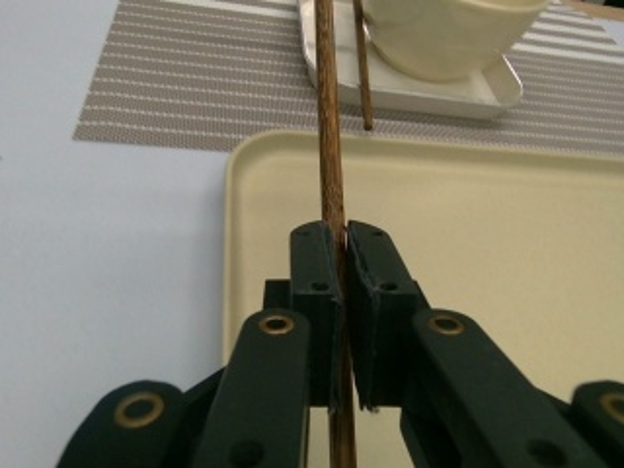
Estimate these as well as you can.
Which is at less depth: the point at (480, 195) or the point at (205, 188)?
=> The nearer one is the point at (205, 188).
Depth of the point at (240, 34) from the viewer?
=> Close to 29.2 centimeters.
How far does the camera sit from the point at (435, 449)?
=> 6.8 centimeters or so.
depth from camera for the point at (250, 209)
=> Maybe 19.8 centimeters.
